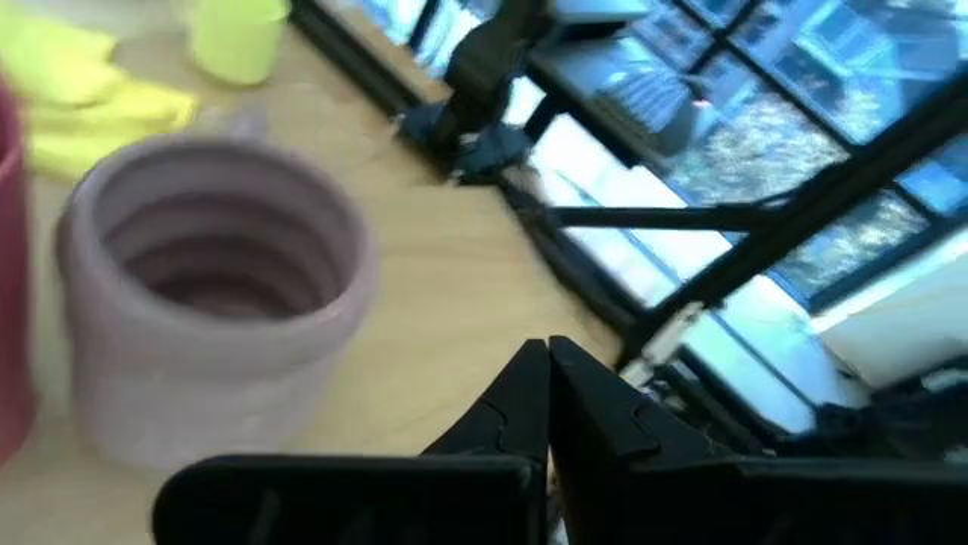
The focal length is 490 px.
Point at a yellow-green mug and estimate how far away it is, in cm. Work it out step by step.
Location: (236, 24)
Edge pixels: (191, 42), (279, 42)
Apparent size = 279 − 191 = 88 px
Actual size ≈ 9.0 cm
Depth = focal length × actual size ÷ apparent size = 490 × 9.0 ÷ 88 = 50.1 cm
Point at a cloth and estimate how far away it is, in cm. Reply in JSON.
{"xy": [96, 108], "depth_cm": 42.1}
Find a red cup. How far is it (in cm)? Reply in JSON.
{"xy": [18, 409], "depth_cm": 16.4}
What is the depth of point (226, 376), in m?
0.139
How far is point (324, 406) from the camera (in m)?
0.230
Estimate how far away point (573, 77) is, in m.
0.933
